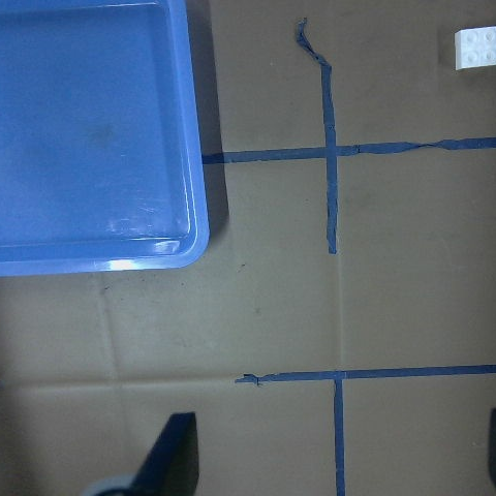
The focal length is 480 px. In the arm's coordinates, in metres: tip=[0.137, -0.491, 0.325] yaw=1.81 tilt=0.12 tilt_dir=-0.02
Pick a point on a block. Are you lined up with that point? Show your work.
Block: pixel (475, 43)
Where the gripper would land: (327, 239)
Error right in the image: about 0.129 m
Error up in the image: about 0.176 m
Image right, in the arm's axes = (cos(yaw), sin(yaw)) = (cos(1.81), sin(1.81)) = (-0.237, 0.972)
Image up, in the arm's axes = (-sin(yaw), cos(yaw)) = (-0.972, -0.237)
Move = error right * image right + error up * image up = 0.129 * (-0.237, 0.972) + 0.176 * (-0.972, -0.237) = (-0.202, 0.084) m
Goal = tip + move = (0.137, -0.491) + (-0.202, 0.084) = (-0.065, -0.407) m
Length of the move = sqrt((-0.202)^2 + 0.084^2) = 0.219 m
Lined up (within 0.02 m)? 0.219 >= 0.02, so no
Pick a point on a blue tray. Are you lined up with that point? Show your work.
Blue tray: pixel (88, 180)
Where the gripper would land: (327, 239)
Error right in the image: about -0.234 m
Error up in the image: about 0.063 m
Image right, in the arm's axes = (cos(yaw), sin(yaw)) = (cos(1.81), sin(1.81)) = (-0.237, 0.972)
Image up, in the arm's axes = (-sin(yaw), cos(yaw)) = (-0.972, -0.237)
Move = error right * image right + error up * image up = -0.234 * (-0.237, 0.972) + 0.063 * (-0.972, -0.237) = (-0.006, -0.242) m
Goal = tip + move = (0.137, -0.491) + (-0.006, -0.242) = (0.131, -0.733) m
Length of the move = sqrt((-0.006)^2 + (-0.242)^2) = 0.242 m
Lined up (within 0.02 m)? 0.242 >= 0.02, so no
